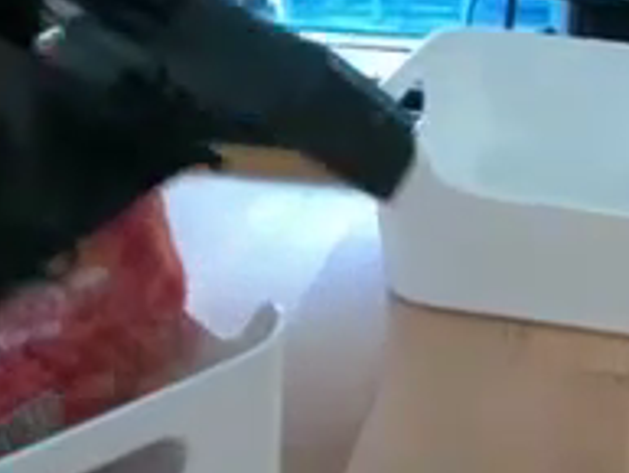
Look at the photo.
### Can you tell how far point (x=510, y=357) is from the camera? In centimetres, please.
41 centimetres.

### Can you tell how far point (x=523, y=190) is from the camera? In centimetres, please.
54 centimetres.

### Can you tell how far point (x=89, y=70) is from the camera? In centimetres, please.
26 centimetres.

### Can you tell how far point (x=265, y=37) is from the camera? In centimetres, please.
23 centimetres.

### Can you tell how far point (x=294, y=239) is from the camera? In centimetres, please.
51 centimetres.

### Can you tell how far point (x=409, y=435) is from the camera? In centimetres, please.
37 centimetres.

